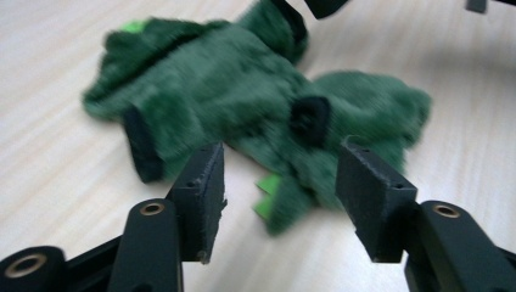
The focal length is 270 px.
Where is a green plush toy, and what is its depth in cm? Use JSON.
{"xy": [201, 84], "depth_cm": 17.5}
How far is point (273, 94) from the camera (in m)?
0.171
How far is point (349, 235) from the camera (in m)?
0.168
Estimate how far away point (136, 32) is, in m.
0.213
